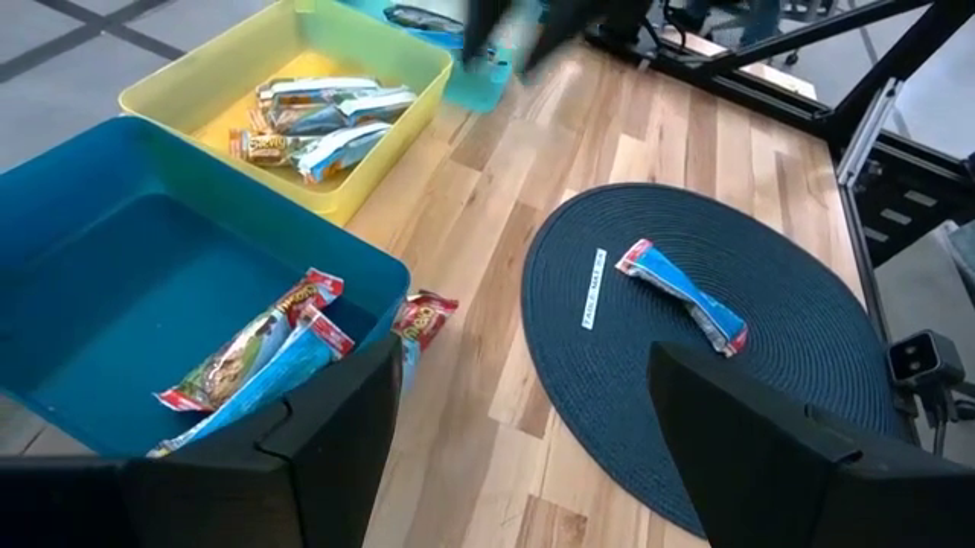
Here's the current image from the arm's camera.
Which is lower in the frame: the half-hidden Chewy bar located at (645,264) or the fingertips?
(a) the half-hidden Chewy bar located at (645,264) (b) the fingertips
(b) the fingertips
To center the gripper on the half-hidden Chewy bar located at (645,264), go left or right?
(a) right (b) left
(a) right
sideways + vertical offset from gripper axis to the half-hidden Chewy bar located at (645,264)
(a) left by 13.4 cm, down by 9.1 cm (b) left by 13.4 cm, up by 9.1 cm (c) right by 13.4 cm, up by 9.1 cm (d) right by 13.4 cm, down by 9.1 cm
(d) right by 13.4 cm, down by 9.1 cm
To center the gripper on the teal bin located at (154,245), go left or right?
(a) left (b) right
(a) left
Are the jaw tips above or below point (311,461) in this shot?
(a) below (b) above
(b) above
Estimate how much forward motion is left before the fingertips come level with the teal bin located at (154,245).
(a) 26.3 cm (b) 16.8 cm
(a) 26.3 cm
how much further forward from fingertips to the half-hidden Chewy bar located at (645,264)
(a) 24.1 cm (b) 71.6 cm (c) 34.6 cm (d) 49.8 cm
(c) 34.6 cm
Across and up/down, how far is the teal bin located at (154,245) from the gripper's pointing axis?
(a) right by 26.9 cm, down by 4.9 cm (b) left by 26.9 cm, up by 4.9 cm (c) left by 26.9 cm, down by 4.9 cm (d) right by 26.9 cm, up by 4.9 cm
(c) left by 26.9 cm, down by 4.9 cm
